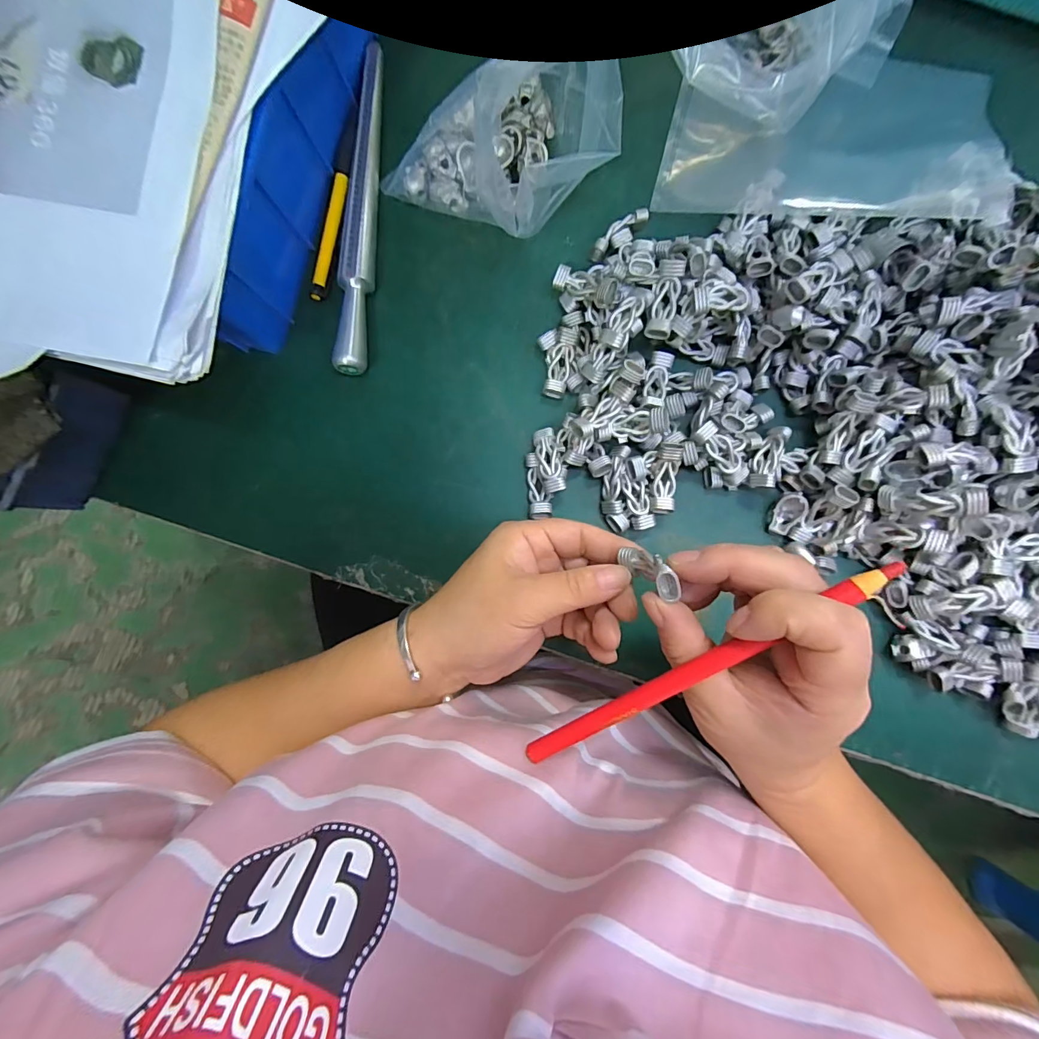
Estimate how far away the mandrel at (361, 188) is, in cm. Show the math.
Edges: (372, 40), (349, 375)
Real size across the view ≈ 23.6 cm
Size in pixels = √((372 − 349)² + (375 − 40)²) = 336 px
Focal length ≈ 450 px
Distance = focal length × real size / size in pixels = 450 × 23.6 / 336 = 31.6 cm
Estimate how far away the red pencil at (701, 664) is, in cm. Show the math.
Edges: (527, 754), (906, 566)
Real size across the view ≈ 17.6 cm
Size in pixels = √((906 − 527)² + (754 − 566)²) = 423 px
Distance = focal length × real size / size in pixels = 450 × 17.6 / 423 = 18.7 cm
